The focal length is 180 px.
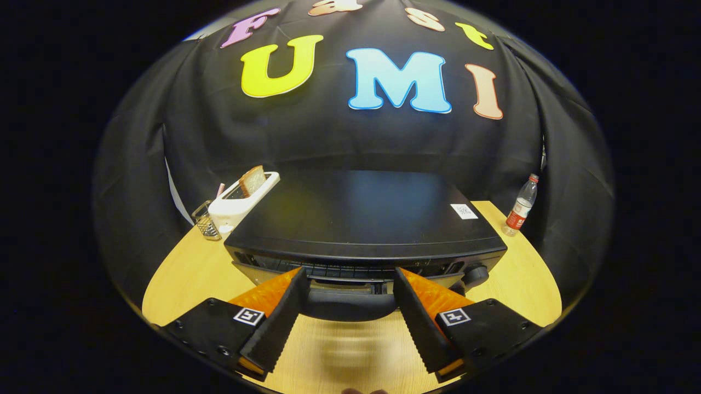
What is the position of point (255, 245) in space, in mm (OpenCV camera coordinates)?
(-96, 51, 144)

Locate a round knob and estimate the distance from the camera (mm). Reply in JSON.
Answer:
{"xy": [476, 273], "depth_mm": 147}

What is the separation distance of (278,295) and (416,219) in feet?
0.54

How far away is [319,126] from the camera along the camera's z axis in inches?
19.91

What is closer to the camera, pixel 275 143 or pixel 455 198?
pixel 455 198

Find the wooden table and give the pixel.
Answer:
[186,273]

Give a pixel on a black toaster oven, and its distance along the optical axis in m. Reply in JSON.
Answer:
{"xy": [361, 219], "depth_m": 0.194}

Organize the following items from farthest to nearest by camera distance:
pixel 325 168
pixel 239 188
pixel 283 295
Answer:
pixel 325 168, pixel 239 188, pixel 283 295

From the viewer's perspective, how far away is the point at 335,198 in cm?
23.9

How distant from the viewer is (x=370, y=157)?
0.57 m

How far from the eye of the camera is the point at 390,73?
41.7cm

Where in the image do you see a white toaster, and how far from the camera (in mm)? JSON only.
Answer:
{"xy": [241, 203], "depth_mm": 269}

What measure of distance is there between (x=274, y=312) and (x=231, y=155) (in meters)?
0.67

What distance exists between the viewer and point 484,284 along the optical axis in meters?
0.27

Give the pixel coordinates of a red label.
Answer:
(520, 207)

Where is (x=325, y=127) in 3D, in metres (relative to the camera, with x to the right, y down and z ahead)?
(-0.096, -0.260, 0.510)

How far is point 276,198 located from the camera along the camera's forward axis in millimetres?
237

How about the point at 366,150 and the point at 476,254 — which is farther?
the point at 366,150

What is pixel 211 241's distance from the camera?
35.7 centimetres

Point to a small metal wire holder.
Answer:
[206, 222]

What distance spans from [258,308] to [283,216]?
0.455ft

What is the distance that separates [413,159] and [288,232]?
0.52 m

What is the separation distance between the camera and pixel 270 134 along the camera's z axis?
0.50 m
